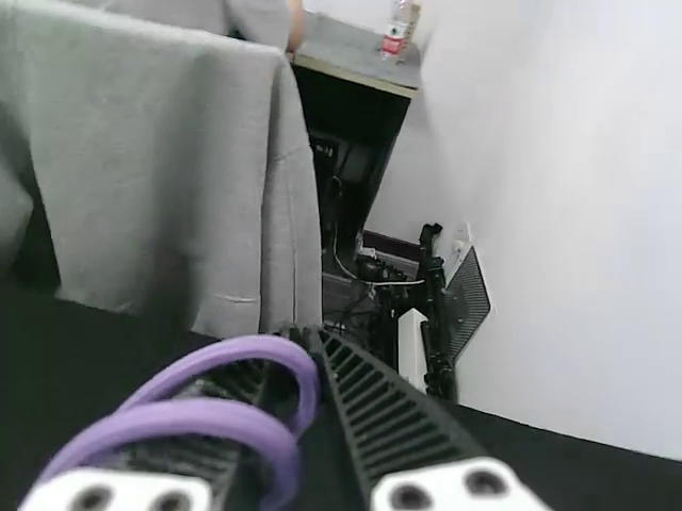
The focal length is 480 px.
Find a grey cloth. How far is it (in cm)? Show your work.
Location: (164, 135)
Edges: (33, 168), (312, 168)
Size in pixels = 312 - 33 = 279 px
True size ≈ 33.6 cm
Distance = focal length × true size / size in pixels = 480 × 33.6 / 279 = 57.8 cm
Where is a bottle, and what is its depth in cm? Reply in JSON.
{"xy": [394, 37], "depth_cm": 150.7}
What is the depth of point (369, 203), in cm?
180.2
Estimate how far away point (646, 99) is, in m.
0.827
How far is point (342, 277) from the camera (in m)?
1.665
